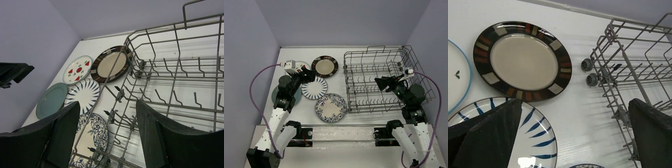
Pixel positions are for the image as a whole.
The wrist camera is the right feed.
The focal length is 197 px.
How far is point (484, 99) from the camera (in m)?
0.365
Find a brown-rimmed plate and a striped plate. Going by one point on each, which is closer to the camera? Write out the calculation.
Brown-rimmed plate: at (523, 60), depth ≈ 46.8 cm
Striped plate: at (534, 142), depth ≈ 37.8 cm
Comparison: 37.8 < 46.8
Closer to the camera: striped plate
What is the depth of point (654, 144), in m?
0.098
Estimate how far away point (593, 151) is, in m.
0.431
